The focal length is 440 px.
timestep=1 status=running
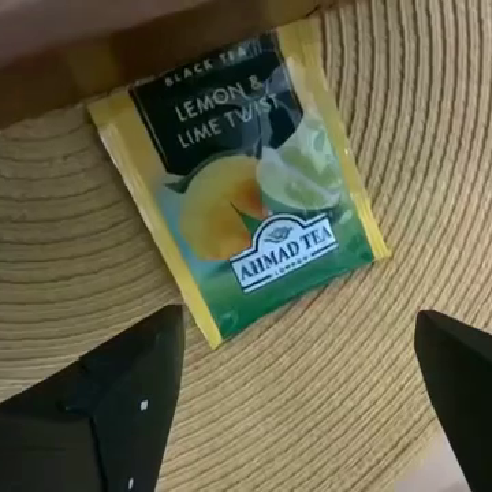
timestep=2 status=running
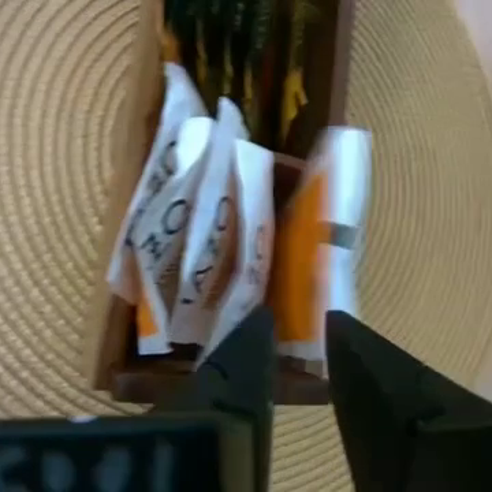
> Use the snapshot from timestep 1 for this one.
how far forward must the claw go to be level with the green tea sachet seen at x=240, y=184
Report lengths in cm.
3.1 cm in the pointing direction.
